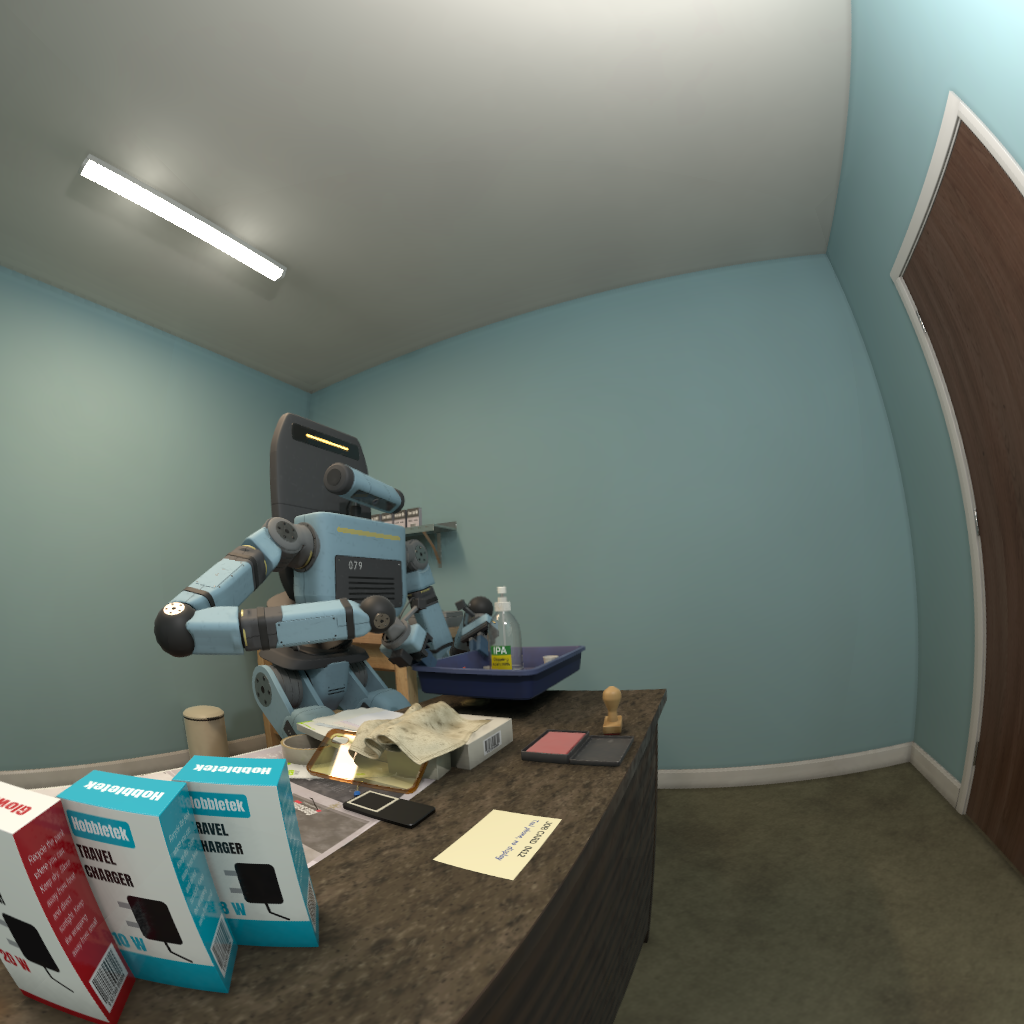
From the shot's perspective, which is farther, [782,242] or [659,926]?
[782,242]

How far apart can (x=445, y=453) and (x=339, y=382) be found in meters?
1.22

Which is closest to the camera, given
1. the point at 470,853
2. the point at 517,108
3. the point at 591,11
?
the point at 470,853

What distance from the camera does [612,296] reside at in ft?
7.36

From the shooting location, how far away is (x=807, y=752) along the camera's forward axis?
1515 mm

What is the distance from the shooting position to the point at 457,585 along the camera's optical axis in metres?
2.40

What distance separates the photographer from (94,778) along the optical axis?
0.477 feet

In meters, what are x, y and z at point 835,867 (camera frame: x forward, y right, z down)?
(0.826, 1.018, 1.119)

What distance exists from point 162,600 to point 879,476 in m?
3.71

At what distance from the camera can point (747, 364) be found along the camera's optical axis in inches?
74.38

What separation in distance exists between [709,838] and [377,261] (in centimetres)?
289.2

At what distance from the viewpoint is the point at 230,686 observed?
225.9 centimetres

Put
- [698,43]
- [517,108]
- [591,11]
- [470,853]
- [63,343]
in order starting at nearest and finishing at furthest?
[470,853] → [591,11] → [698,43] → [517,108] → [63,343]

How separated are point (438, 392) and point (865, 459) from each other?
2.37 meters

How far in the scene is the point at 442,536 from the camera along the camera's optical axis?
2.49m

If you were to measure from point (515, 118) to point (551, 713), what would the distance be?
184.0 cm

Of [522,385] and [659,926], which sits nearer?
[659,926]

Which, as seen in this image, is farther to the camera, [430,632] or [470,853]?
[430,632]

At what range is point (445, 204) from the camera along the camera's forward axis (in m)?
1.59

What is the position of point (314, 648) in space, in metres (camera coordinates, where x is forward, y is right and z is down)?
(1.276, -0.622, 0.430)

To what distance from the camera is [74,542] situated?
1.50 metres

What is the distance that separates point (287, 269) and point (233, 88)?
3.501 feet

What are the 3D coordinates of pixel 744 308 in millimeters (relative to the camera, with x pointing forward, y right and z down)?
(1918, 1188, -1040)
